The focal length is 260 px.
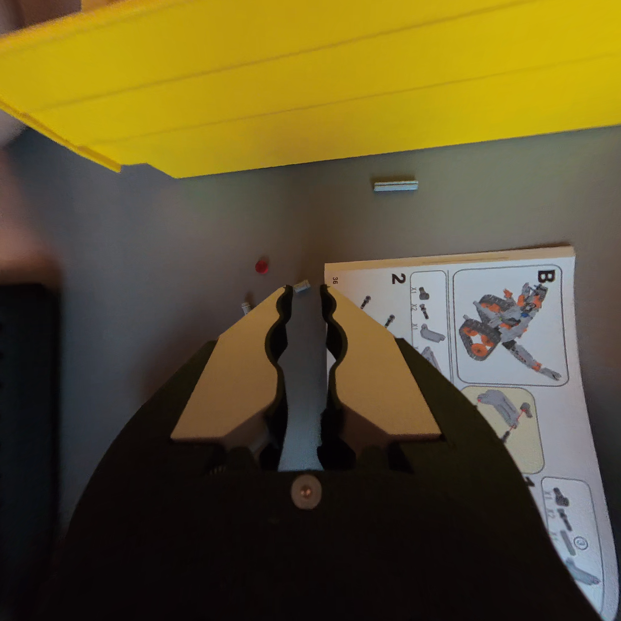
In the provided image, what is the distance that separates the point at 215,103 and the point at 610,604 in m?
0.27

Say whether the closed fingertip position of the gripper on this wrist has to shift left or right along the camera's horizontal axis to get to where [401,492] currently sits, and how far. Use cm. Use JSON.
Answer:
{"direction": "right", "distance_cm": 1.9}

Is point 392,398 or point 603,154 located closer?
point 392,398

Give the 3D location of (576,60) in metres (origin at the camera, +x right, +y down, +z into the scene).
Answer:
(0.089, -0.083, 0.087)

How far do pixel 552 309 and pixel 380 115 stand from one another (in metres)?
0.12

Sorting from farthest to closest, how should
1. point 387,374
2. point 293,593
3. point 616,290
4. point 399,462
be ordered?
point 616,290 → point 387,374 → point 399,462 → point 293,593

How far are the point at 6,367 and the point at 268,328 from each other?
21.3 centimetres

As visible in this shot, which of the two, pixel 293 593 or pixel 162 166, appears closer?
pixel 293 593

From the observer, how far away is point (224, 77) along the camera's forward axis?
9.1 cm

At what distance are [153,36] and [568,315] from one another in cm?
19.8

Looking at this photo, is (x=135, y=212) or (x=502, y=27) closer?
(x=502, y=27)

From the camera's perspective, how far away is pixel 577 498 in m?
0.12

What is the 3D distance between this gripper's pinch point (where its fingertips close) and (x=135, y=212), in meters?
0.14

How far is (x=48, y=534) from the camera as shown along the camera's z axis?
7.52 inches

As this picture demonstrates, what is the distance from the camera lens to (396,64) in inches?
3.44

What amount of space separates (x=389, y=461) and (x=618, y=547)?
151 millimetres

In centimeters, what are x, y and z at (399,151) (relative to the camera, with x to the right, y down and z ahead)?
(5.1, -9.0, 14.8)

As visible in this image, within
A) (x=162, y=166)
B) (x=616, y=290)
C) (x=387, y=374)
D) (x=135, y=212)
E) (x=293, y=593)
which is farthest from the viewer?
(x=135, y=212)

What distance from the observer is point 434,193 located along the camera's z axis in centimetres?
14.4

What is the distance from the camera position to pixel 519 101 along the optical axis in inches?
4.20

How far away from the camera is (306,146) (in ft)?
0.46

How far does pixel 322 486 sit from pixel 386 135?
150 millimetres

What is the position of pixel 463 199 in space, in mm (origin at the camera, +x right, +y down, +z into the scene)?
(83, -60, 141)

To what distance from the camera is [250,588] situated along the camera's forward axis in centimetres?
3.9

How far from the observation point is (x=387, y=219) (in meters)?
0.15

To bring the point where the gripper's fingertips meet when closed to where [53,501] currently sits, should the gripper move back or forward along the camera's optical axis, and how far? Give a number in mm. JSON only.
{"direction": "forward", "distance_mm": 43}

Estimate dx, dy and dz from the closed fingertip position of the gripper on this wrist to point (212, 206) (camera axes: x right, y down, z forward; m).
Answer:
(-0.064, -0.056, 0.021)
